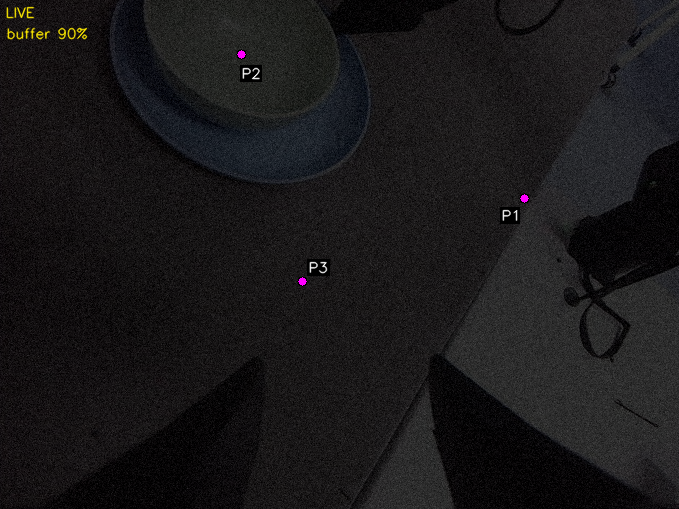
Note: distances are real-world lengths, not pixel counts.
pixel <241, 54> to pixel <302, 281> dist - 0.198 m
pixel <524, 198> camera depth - 0.496 m
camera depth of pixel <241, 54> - 0.406 m
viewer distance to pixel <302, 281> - 0.363 m
